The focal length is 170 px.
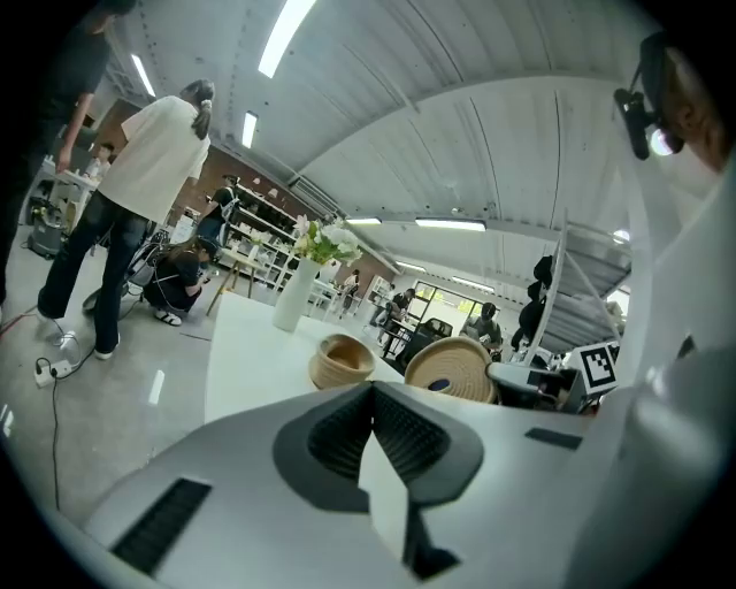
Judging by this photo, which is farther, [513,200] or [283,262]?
[283,262]

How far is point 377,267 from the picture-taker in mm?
5079

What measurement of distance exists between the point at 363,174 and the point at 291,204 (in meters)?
2.229

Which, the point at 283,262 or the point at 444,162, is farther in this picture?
the point at 283,262

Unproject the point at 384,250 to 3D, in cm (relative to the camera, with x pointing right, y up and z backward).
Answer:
(49.6, 134.5, -501.3)

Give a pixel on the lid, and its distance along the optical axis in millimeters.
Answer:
(450,369), 288 millimeters

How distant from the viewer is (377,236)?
5.151m

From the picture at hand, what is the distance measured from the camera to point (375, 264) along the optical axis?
5.059m

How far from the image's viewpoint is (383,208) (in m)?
3.662

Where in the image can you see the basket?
(340, 361)

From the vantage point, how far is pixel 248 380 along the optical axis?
9.53 inches

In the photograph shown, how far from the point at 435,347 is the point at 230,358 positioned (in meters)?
0.388

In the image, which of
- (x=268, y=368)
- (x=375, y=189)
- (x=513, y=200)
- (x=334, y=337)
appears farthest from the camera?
(x=375, y=189)

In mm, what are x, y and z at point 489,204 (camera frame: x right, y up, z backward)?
(1739, 1312, -2017)

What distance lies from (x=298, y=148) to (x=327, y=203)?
166.8 cm

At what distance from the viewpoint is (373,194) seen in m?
3.298

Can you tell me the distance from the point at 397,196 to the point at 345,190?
1.285 meters

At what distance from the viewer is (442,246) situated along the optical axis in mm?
3944

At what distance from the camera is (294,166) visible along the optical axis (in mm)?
3198
